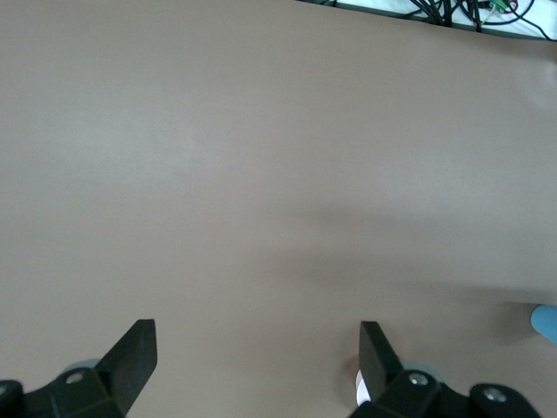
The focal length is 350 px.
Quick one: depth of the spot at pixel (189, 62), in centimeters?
57.9 cm

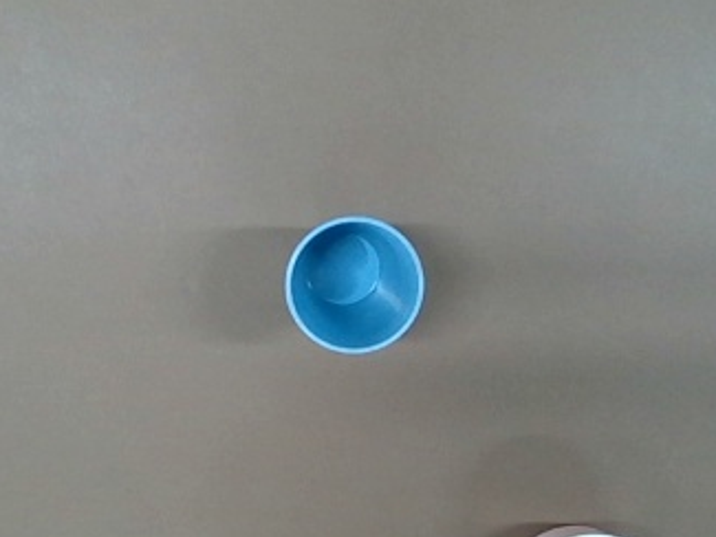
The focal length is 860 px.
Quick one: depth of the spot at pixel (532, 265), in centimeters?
63.6 cm

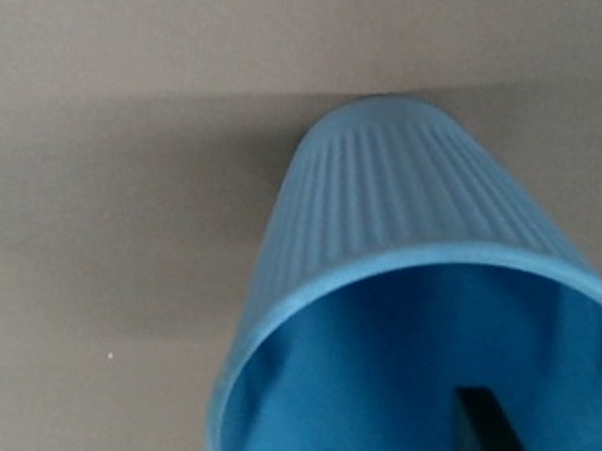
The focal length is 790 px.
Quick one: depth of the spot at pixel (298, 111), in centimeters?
22.1 cm

